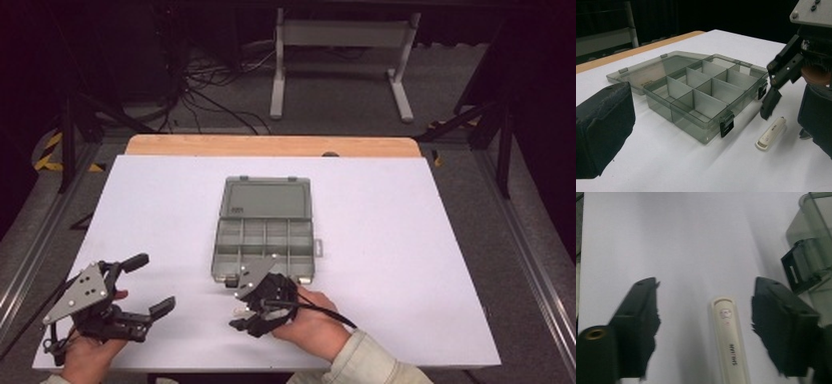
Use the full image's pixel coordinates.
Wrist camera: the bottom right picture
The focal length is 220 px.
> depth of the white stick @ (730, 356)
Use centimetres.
13.2 centimetres
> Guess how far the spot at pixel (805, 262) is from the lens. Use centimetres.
12.7 centimetres
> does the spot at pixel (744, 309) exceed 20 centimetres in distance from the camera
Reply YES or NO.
NO
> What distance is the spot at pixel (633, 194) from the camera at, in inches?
7.0 inches
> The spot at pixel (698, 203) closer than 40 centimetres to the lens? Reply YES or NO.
YES
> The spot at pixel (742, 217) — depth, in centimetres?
17.2 centimetres
